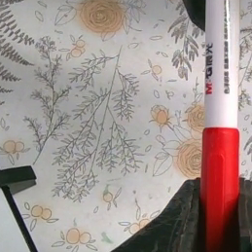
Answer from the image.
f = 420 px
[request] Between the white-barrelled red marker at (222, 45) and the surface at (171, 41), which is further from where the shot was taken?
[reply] surface at (171, 41)
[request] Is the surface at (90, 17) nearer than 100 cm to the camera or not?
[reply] yes
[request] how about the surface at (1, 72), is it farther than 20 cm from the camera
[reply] yes
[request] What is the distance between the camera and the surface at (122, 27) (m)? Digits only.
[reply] 0.433
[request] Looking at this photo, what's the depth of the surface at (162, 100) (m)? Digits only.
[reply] 0.412
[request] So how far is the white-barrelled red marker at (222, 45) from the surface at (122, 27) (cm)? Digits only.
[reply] 32.5
